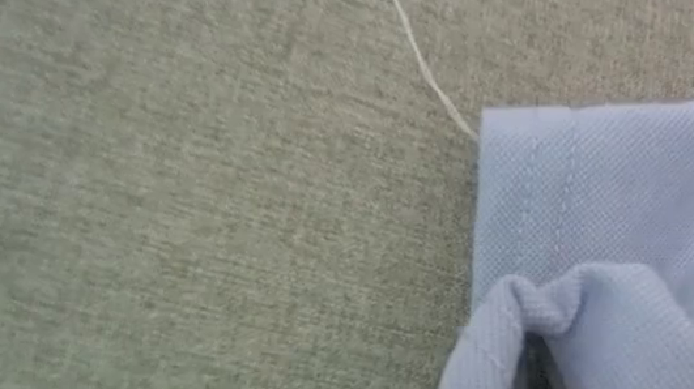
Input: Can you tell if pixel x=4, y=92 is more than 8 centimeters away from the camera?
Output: Yes.
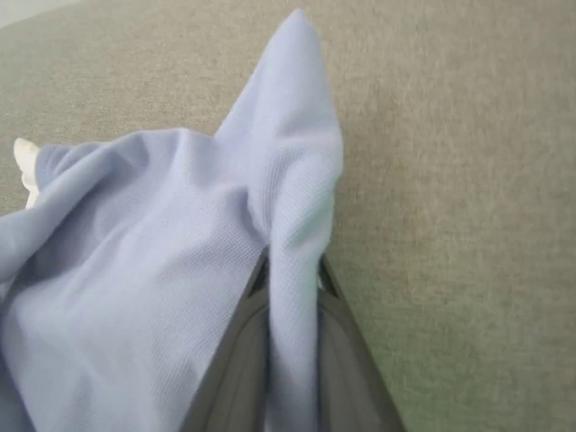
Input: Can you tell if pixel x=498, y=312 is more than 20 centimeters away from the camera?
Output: No.
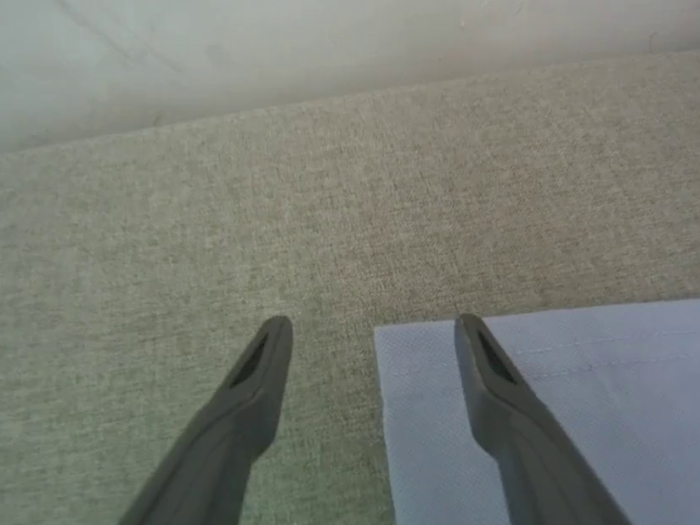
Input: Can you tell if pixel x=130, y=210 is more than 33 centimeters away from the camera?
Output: No.
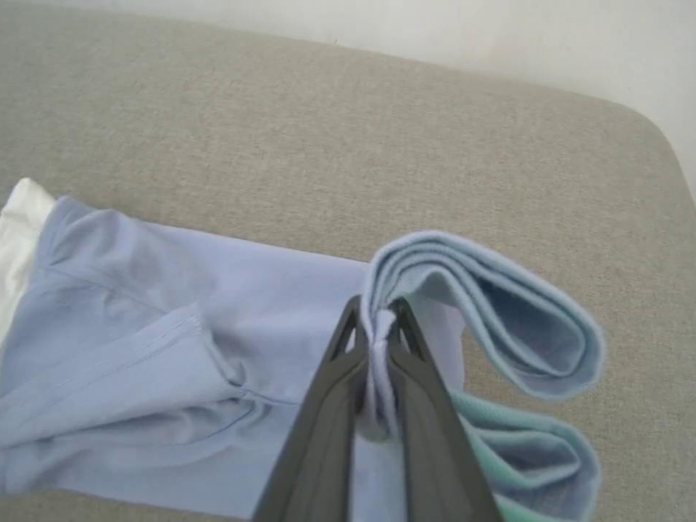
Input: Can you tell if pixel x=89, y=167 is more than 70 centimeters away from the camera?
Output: No.
